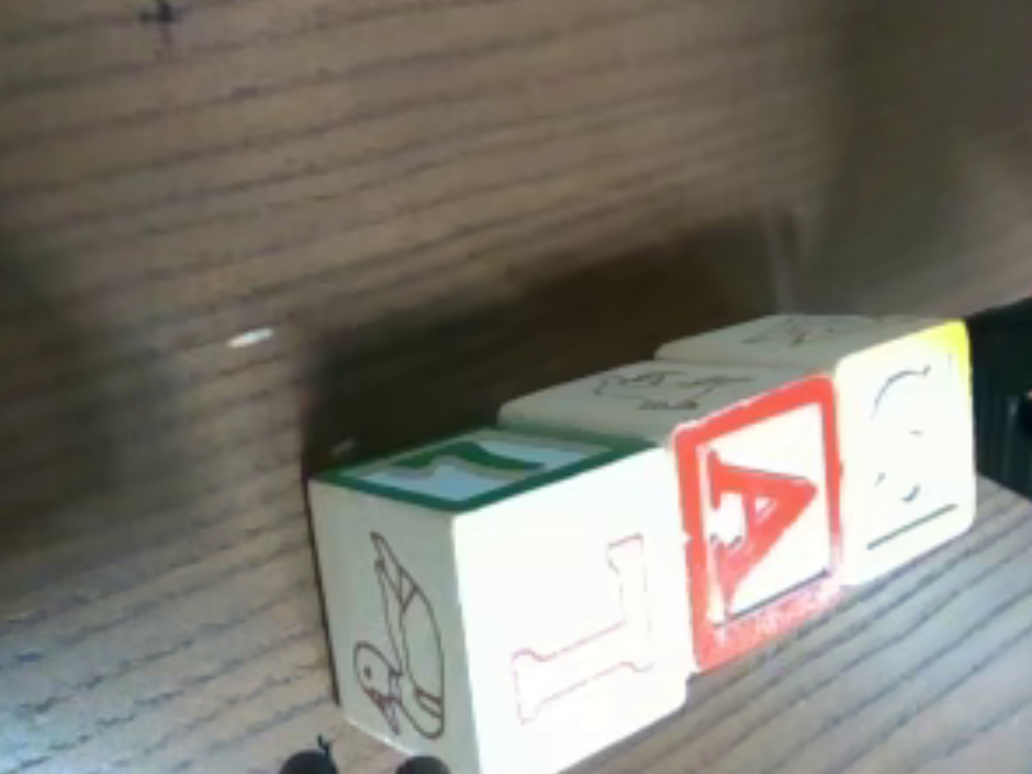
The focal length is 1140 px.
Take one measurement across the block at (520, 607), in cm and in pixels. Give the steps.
Actual size ≈ 4.1 cm
Edge pixels: (329, 637), (682, 582)
Size in the image = √((682 - 329)² + (637 - 582)²) = 357 px
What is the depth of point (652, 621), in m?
0.123
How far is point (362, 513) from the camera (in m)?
0.125
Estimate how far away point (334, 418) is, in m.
0.137
